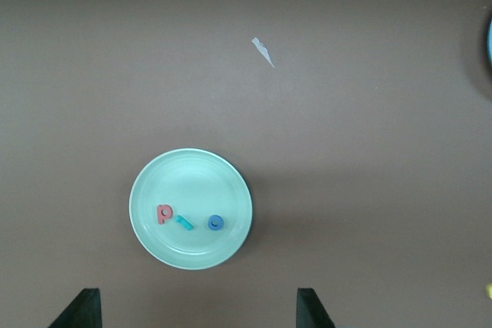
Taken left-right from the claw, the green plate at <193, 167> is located 3.4 centimetres to the left.
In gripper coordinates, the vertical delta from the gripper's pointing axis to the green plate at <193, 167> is 3.3 centimetres up.
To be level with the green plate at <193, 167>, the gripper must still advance 37.9 centimetres.
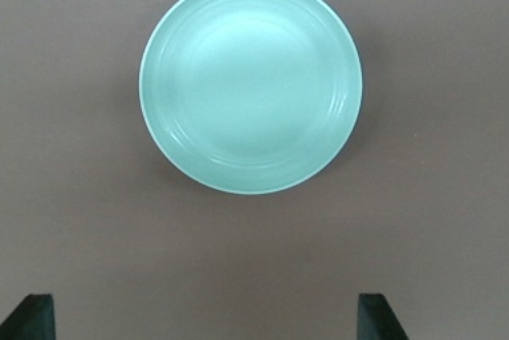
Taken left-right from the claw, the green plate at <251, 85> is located 2.0 centimetres to the right.
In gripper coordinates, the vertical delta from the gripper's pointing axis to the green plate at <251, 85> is 5.8 centimetres up.
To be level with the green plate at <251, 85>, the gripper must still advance 31.7 centimetres.
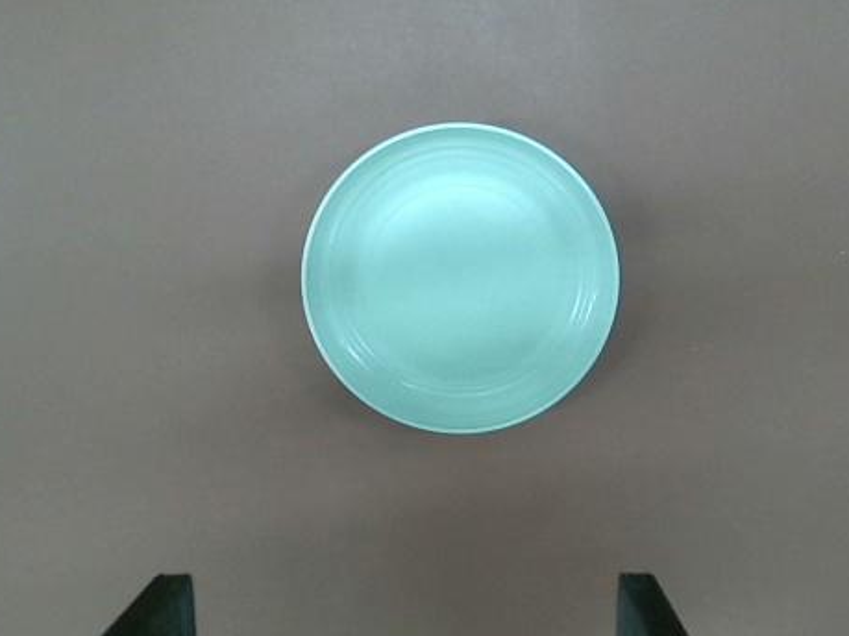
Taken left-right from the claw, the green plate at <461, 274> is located 1.5 centimetres to the right.
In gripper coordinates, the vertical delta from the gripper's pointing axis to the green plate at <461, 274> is 6.4 centimetres up.
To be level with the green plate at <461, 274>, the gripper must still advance 30.8 centimetres.
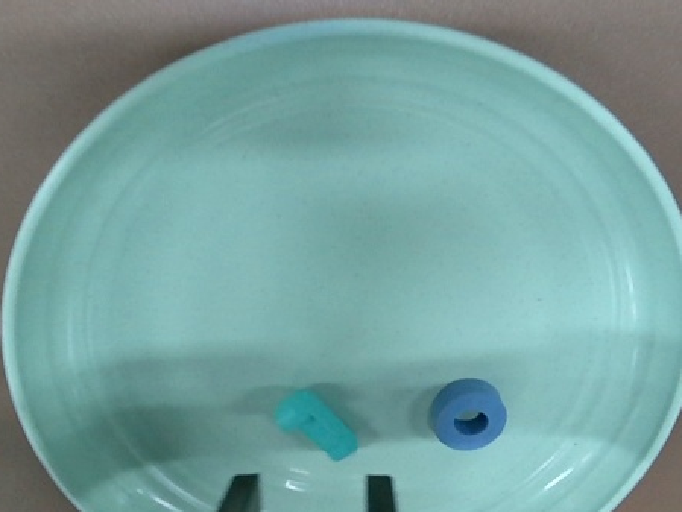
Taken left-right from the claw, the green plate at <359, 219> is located 1.4 centimetres to the right.
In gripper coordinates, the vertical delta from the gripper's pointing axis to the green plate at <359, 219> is 8.1 centimetres up.
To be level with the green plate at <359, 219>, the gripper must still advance 1.4 centimetres.
